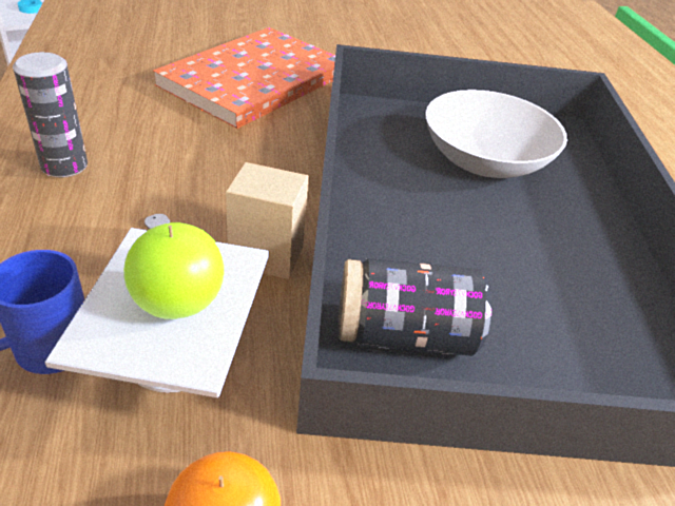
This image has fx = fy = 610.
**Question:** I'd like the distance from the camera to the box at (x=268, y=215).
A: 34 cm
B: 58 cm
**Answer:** B

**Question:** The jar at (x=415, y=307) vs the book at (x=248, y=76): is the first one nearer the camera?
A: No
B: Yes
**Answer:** B

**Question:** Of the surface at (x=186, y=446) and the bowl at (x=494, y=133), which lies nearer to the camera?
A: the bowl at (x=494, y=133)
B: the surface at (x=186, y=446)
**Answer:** B

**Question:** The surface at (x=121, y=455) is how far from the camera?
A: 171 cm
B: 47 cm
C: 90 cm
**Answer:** B

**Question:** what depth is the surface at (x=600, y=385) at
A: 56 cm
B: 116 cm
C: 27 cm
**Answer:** A

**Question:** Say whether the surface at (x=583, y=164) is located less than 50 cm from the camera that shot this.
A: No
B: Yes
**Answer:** A

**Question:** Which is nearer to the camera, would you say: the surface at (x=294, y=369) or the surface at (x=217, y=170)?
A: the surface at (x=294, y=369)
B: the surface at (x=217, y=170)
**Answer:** A

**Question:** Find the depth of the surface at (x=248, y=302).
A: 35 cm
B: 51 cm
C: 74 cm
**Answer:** B

